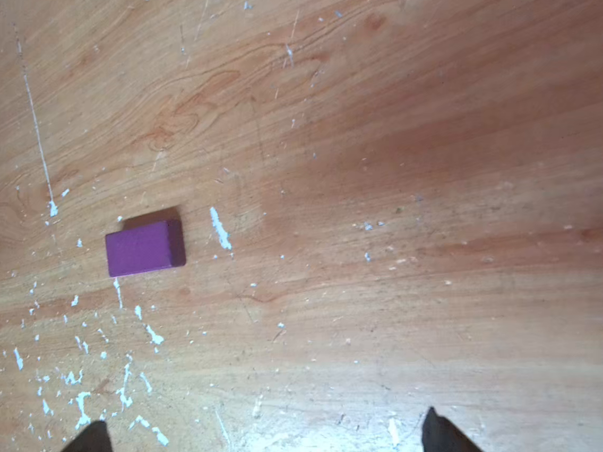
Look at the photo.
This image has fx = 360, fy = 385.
The single purple block has a width of 28 millimetres.
